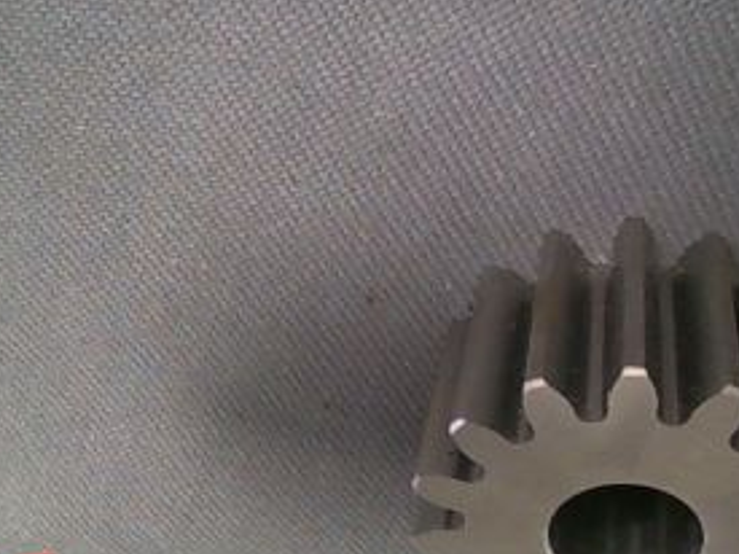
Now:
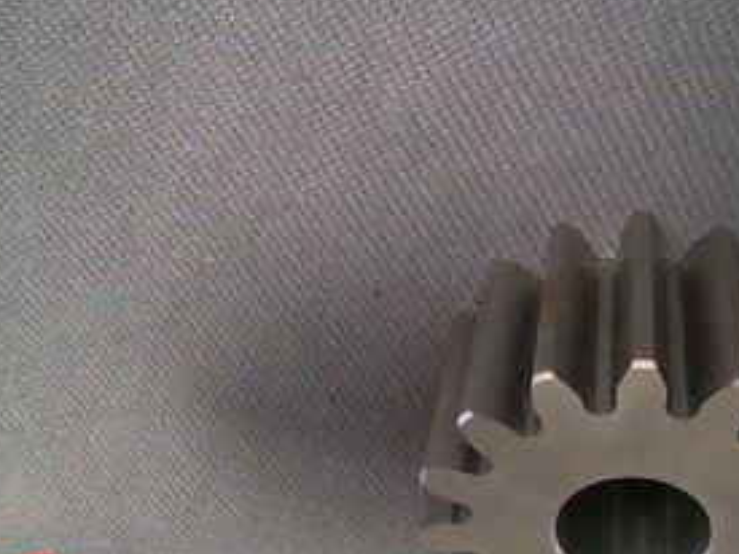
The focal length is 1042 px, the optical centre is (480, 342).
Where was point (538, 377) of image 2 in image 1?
[530, 384]
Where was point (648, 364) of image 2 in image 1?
[640, 371]
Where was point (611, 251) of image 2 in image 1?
[604, 257]
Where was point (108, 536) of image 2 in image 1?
[105, 541]
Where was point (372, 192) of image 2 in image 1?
[364, 199]
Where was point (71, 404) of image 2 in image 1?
[66, 410]
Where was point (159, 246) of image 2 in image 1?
[153, 252]
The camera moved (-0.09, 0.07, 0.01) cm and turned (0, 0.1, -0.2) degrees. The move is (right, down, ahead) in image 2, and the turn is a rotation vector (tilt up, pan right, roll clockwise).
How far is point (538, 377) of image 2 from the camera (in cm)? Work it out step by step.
Same point in image 1: (530, 384)
Lens distortion: small
Without the rotation = (530, 384) rotated by (0, -0.1, 0.2) degrees = (528, 384)
Shift in x = 528 - 538 = -10 px
Pixels from centre = 528 - 480 = 48 px
Depth = (focal length × move right - pixels from centre × move ahead) / shift = (1042 × (-0.09) - 48 × 0.01) / (-10) = (-93.78 - 0.48) / (-10) = -94.26 / (-10) = 9.4 cm
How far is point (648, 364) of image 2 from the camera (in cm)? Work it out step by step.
Same point in image 1: (640, 371)
Lens distortion: small
Without the rotation = (640, 371) rotated by (0, -0.1, 0.2) degrees = (638, 372)
Shift in x = 638 - 648 = -10 px
Pixels from centre = 638 - 480 = 158 px
Depth = (focal length × move right - pixels from centre × move ahead) / shift = (1042 × (-0.09) - 158 × 0.01) / (-10) = (-93.78 - 1.58) / (-10) = -95.36 / (-10) = 9.5 cm
